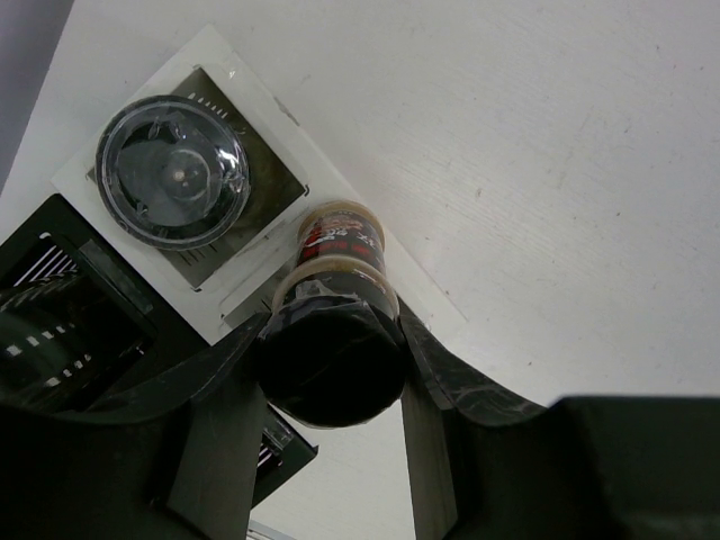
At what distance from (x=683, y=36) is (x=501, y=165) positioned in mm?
157

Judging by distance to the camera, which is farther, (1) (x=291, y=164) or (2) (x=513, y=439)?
(1) (x=291, y=164)

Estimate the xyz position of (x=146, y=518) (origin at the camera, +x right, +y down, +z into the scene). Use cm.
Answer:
(-3.1, 3.6, 6.5)

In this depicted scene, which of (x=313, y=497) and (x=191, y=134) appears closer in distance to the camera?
(x=191, y=134)

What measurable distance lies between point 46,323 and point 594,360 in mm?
394

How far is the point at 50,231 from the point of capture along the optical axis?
212 millimetres

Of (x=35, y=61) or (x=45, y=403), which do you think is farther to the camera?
(x=35, y=61)

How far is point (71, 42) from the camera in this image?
31.5 centimetres

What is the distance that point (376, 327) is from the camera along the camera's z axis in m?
0.12

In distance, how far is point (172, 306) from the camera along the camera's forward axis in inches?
8.72

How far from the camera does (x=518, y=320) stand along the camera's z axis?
0.36 m

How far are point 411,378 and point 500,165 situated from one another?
26.7 cm

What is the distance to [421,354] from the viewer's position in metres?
0.10

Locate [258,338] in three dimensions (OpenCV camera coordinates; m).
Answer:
(-0.026, 0.018, 0.122)

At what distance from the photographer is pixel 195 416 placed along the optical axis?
76 millimetres

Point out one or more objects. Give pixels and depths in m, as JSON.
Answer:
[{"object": "dark bottle", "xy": [339, 239], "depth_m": 0.170}, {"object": "jar", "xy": [171, 172], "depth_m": 0.181}, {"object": "rack", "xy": [270, 118], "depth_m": 0.203}]

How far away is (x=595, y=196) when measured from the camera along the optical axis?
341 mm

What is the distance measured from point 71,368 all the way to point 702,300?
461 millimetres
